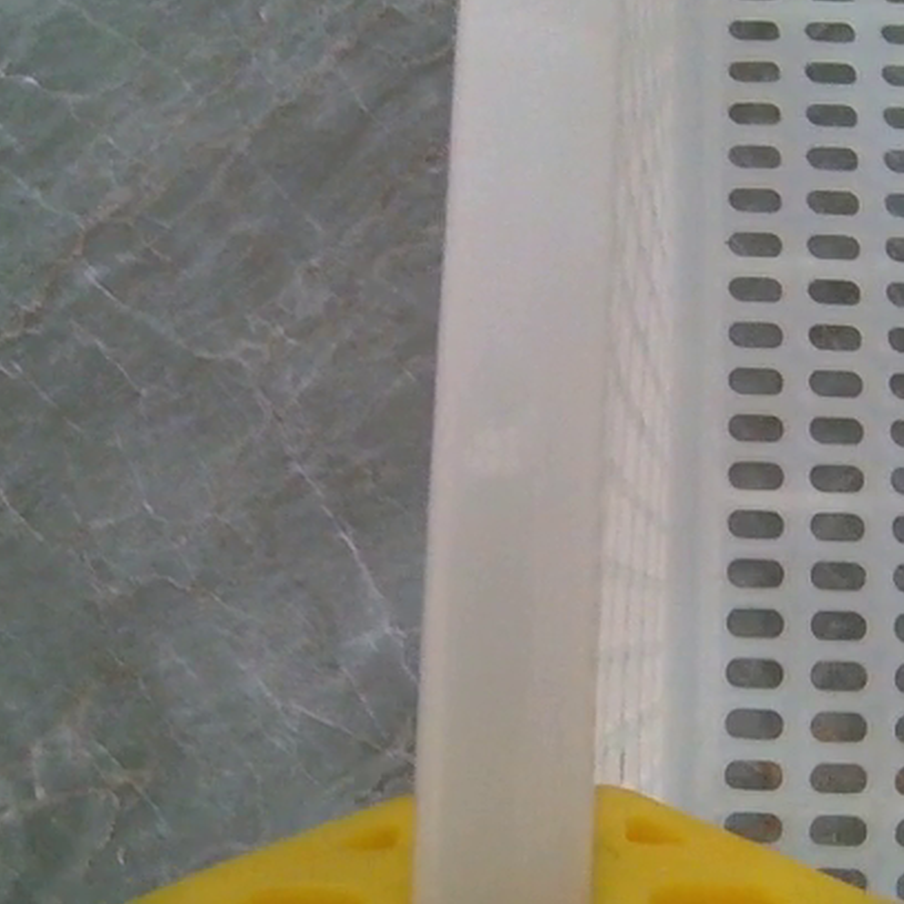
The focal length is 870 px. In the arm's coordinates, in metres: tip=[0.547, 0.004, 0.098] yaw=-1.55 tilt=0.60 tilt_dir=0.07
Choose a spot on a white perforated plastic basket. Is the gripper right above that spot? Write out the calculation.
White perforated plastic basket: pixel (867, 235)
Where the gripper would land: (508, 832)
Error right in the image ≈ 0.071 m
Error up in the image ≈ 0.101 m
Image right, in the arm's axes = (cos(yaw), sin(yaw)) = (cos(-1.55), sin(-1.55)) = (0.021, -1.000)
Image up, in the arm's axes = (-sin(yaw), cos(yaw)) = (1.000, 0.021)
Move = error right × image right + error up × image up = 0.071 × (0.021, -1.000) + 0.101 × (1.000, 0.021) = (0.102, -0.069) m
Goal = tip + move = (0.547, 0.004) + (0.102, -0.069) = (0.649, -0.065) m
Length of the move = √(0.102² + (-0.069)²) = 0.123 m
Lined up (within 0.02 m)? 0.123 ≥ 0.02, so no
